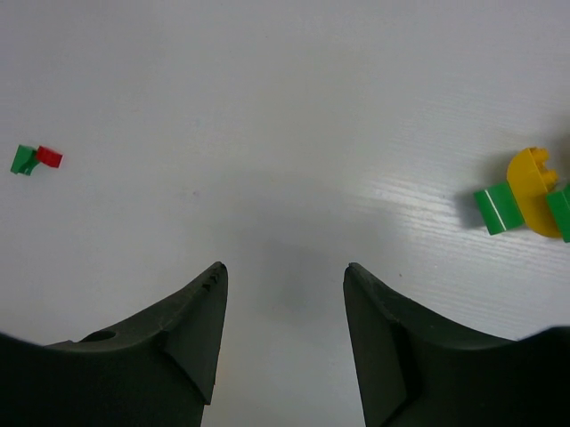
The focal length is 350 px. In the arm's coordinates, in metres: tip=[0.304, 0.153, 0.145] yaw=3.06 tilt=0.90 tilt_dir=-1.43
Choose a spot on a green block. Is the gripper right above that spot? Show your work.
Green block: pixel (495, 200)
Where the gripper would land: (334, 248)
Gap right in the image ≈ 0.114 m
Gap up in the image ≈ 0.035 m
Image right, in the arm's axes = (cos(yaw), sin(yaw)) = (cos(3.06), sin(3.06)) = (-0.997, 0.082)
Image up, in the arm's axes = (-sin(yaw), cos(yaw)) = (-0.082, -0.997)
Move = gap right × image right + gap up × image up = 0.114 × (-0.997, 0.082) + 0.035 × (-0.082, -0.997) = (-0.117, -0.026) m
Target = tip + move = (0.304, 0.153) + (-0.117, -0.026) = (0.187, 0.127) m
Distance to move = √((-0.117)² + (-0.026)²) = 0.120 m
Lined up (within 0.02 m)? 0.120 ≥ 0.02, so no
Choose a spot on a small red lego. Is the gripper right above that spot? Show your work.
Small red lego: pixel (50, 157)
Where the gripper would land: (334, 248)
Gap right in the image ≈ -0.301 m
Gap up in the image ≈ 0.094 m
Image right, in the arm's axes = (cos(yaw), sin(yaw)) = (cos(3.06), sin(3.06)) = (-0.997, 0.082)
Image up, in the arm's axes = (-sin(yaw), cos(yaw)) = (-0.082, -0.997)
Move = gap right × image right + gap up × image up = -0.301 × (-0.997, 0.082) + 0.094 × (-0.082, -0.997) = (0.292, -0.118) m
Target = tip + move = (0.304, 0.153) + (0.292, -0.118) = (0.596, 0.035) m
Distance to move = √(0.292² + (-0.118)²) = 0.315 m
Lined up (within 0.02 m)? 0.315 ≥ 0.02, so no
